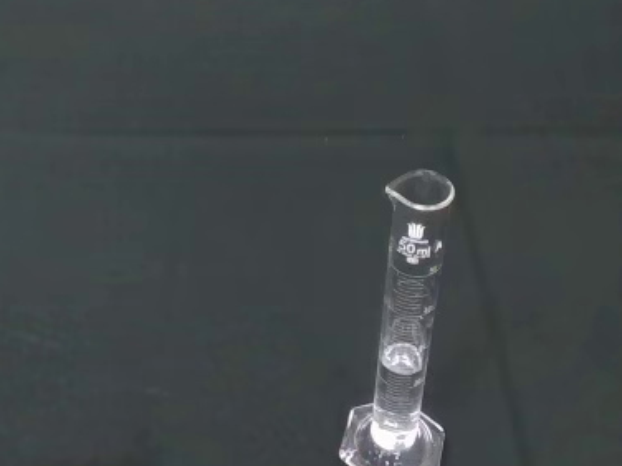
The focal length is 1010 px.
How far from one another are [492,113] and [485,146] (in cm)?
4.6

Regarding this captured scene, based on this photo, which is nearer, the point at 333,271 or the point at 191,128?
the point at 333,271

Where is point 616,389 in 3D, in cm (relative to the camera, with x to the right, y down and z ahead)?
(18.5, 9.5, 62.5)

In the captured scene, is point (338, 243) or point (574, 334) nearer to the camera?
point (574, 334)

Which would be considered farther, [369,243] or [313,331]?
[369,243]

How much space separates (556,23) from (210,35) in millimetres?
318

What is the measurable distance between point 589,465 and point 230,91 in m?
0.421

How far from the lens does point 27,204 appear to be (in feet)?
2.404

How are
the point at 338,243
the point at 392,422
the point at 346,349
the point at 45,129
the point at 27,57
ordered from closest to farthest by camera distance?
the point at 392,422 < the point at 346,349 < the point at 338,243 < the point at 45,129 < the point at 27,57

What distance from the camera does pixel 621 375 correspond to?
63.2cm

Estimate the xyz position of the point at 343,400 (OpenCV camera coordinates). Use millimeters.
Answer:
(19, 101, 614)

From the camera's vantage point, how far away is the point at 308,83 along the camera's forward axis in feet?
2.794

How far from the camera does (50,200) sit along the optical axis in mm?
736

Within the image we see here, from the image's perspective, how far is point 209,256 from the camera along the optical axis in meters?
0.698

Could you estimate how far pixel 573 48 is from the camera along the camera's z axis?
898mm

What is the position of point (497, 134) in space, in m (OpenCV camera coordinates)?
(0.149, -0.079, 0.805)

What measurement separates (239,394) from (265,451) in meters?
0.043

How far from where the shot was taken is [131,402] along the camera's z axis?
609mm

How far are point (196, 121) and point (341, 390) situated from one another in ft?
0.944

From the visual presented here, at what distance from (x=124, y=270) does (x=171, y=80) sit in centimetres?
22.4

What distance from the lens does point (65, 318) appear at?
656mm

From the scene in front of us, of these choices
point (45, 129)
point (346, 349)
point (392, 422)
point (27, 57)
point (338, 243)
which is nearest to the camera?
point (392, 422)

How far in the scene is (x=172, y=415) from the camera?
0.603 meters
